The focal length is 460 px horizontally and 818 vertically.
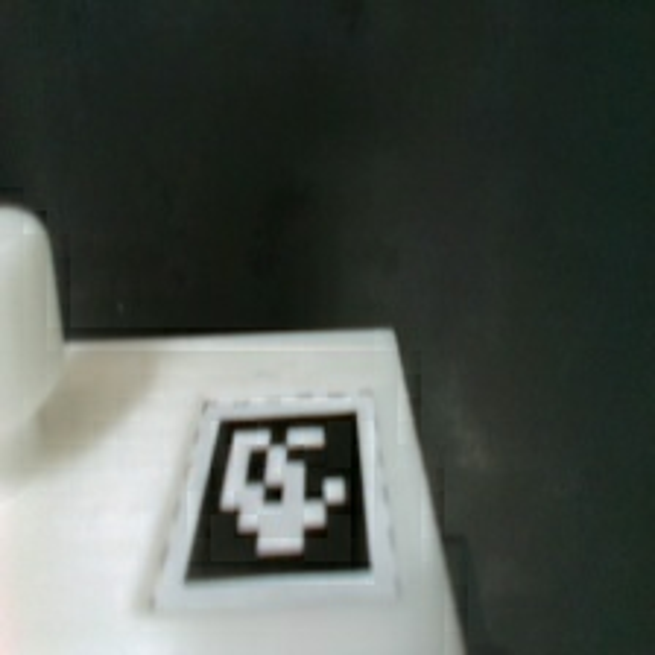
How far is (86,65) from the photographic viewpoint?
0.386ft

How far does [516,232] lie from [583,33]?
0.106 ft

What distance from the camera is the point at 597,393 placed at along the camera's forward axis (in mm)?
143

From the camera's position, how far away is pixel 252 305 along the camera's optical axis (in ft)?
0.437

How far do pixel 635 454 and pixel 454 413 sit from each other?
6.0 centimetres

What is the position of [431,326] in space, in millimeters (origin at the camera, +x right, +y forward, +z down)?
(29, 136, 1)

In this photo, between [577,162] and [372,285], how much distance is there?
5.8cm

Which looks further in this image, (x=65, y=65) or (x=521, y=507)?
(x=521, y=507)

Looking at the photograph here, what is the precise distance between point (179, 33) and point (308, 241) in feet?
0.145

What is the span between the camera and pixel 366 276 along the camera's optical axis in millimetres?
132

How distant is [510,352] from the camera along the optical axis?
0.455 ft

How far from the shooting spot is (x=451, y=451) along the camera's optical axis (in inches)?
5.75

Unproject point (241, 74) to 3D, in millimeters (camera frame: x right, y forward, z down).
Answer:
(-23, 119, -36)

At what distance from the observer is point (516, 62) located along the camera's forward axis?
120mm

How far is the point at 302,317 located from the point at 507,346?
61 mm

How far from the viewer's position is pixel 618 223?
0.131 metres

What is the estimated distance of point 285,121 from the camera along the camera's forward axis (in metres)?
0.122

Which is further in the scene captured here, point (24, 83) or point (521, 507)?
point (521, 507)

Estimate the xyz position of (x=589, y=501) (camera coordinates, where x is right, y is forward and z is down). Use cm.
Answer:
(8.4, 15.2, 3.3)
